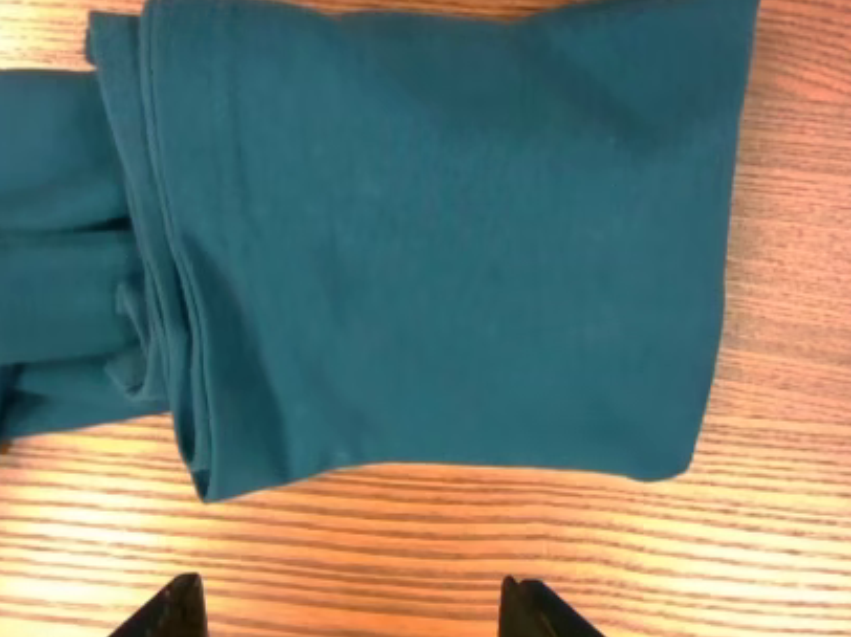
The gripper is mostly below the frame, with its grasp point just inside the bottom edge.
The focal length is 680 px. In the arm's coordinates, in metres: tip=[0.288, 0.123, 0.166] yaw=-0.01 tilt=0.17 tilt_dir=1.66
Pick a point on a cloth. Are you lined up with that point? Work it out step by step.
Cloth: pixel (340, 233)
Spot straight below the gripper: (377, 352)
Gap right in the image ≈ -0.012 m
Gap up in the image ≈ 0.042 m
Image right, in the arm's axes = (cos(yaw), sin(yaw)) = (cos(-0.01), sin(-0.01)) = (1.000, -0.010)
Image up, in the arm's axes = (-sin(yaw), cos(yaw)) = (0.010, 1.000)
Move = gap right × image right + gap up × image up = -0.012 × (1.000, -0.010) + 0.042 × (0.010, 1.000) = (-0.012, 0.042) m
Goal = tip + move = (0.288, 0.123) + (-0.012, 0.042) = (0.276, 0.165) m
Length of the move = √((-0.012)² + 0.042²) = 0.044 m
Lined up (within 0.02 m)? 0.044 ≥ 0.02, so no
